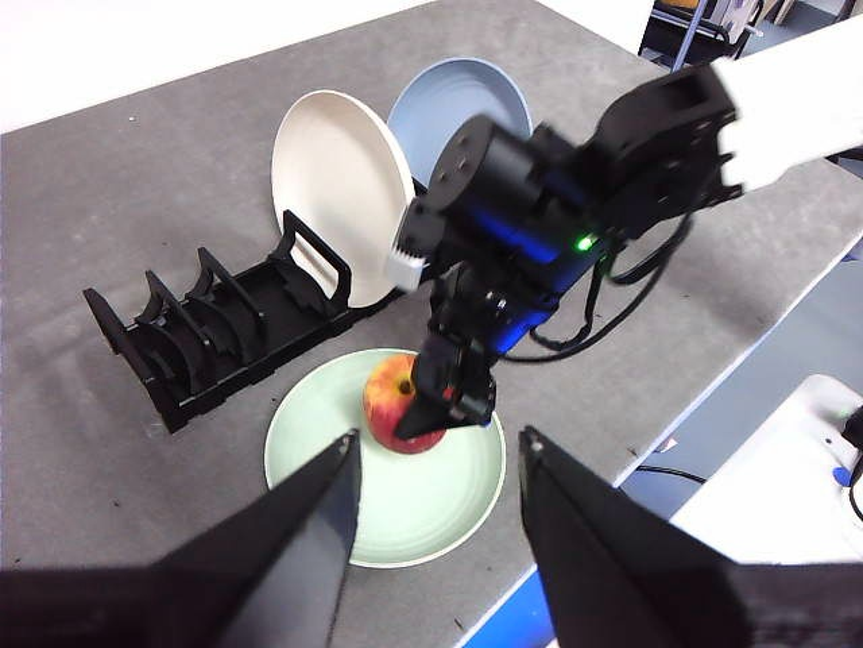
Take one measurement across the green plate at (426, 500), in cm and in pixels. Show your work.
Physical size ≈ 19.7 cm
Edge pixels: (305, 378), (471, 533)
Apparent size = sqrt((471 - 305)^2 + (533 - 378)^2) = 227 px
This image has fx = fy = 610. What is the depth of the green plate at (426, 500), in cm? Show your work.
Depth = focal length * physical size / apparent size = 610 * 19.7 / 227 = 52.9 cm
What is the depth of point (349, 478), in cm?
11.3
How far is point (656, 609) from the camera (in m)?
0.069
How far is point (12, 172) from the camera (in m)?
0.714
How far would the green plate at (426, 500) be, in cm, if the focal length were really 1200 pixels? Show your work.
Depth = focal length * physical size / apparent size = 1200 * 19.7 / 227 = 104.1 cm
